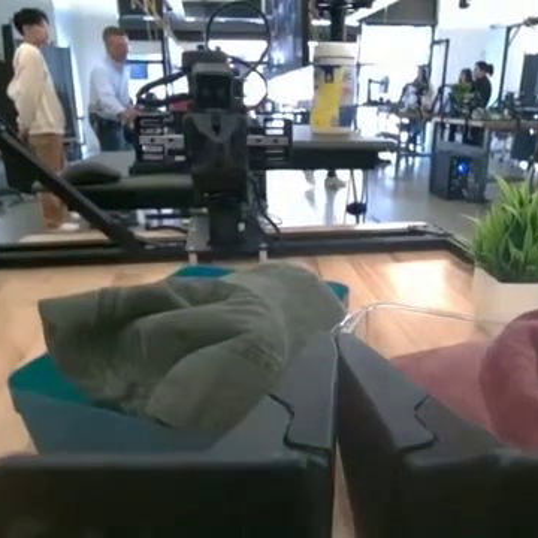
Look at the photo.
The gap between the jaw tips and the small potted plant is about 43.0 cm.
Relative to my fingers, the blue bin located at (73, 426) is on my left.
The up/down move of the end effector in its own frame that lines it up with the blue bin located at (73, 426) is 13.2 cm down.
